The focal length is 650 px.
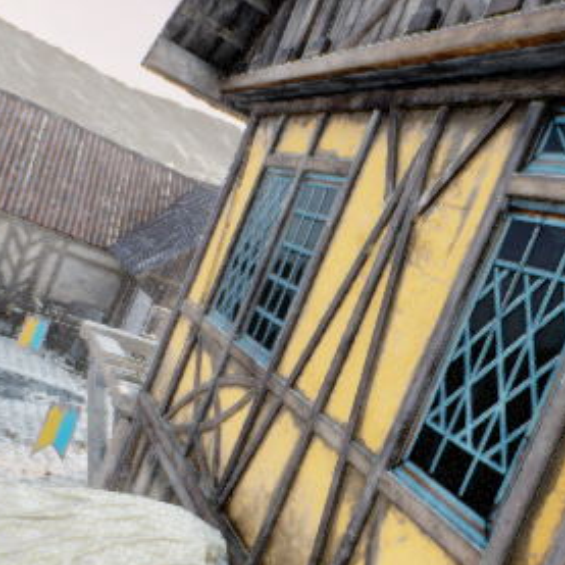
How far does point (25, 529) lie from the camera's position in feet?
10.3

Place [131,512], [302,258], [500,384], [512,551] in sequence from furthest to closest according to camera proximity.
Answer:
[302,258], [131,512], [500,384], [512,551]

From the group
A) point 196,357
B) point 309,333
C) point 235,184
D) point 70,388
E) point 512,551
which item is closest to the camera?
point 512,551

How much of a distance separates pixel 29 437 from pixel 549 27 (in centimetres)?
1198

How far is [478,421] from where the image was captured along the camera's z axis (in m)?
2.47

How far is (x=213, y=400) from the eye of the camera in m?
4.88

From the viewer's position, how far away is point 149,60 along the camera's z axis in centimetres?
639

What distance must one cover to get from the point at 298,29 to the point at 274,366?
2666 millimetres

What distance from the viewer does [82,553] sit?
3.06 metres

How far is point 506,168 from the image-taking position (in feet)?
9.28

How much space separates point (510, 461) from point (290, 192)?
9.91 feet

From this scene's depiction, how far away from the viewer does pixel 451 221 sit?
3105 mm

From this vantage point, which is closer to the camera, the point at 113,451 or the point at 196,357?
the point at 196,357

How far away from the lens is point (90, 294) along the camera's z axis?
20.8 meters

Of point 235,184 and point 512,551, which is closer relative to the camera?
point 512,551

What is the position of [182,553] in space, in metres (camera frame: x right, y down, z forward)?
(-0.50, 1.41, 3.36)

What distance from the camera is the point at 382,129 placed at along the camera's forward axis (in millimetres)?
4062

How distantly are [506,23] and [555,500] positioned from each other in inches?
77.0

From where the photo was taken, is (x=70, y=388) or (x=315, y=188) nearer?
(x=315, y=188)

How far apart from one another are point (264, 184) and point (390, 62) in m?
2.09

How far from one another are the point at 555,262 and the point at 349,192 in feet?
6.13

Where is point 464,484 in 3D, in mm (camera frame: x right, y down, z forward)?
(714, 794, 2410)

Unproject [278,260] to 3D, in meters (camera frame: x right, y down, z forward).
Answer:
(0.01, -0.14, 4.74)
